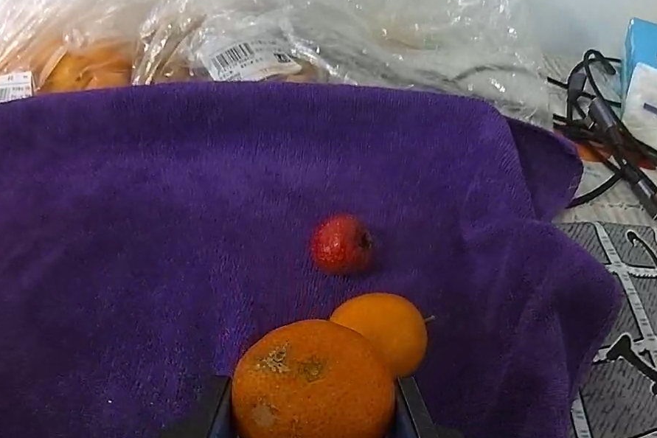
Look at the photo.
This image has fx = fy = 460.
[request] Edge to edge, how wide is the small red fruit at <341, 244>? Answer in centimetres.
[reply] 2.3
[request] Which is nearer to the camera, would you say: the rough-skinned mandarin or the small orange fruit at <386, 327>?
[reply] rough-skinned mandarin
[request] Give an estimate of the distance between the small red fruit at <341, 244> and the small orange fruit at <386, 327>. Answer in centimetres.
[reply] 4.1
